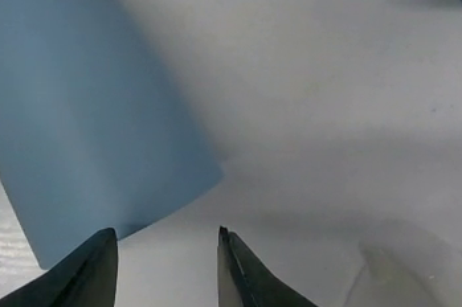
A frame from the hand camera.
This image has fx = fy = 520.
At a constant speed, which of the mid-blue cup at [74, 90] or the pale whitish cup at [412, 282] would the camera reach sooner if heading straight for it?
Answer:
the mid-blue cup
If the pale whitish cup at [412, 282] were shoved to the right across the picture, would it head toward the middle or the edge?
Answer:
the edge
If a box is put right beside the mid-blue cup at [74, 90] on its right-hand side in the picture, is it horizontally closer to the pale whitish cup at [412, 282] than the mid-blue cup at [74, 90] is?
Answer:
yes
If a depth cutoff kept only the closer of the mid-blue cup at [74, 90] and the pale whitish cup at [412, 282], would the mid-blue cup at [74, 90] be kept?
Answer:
yes
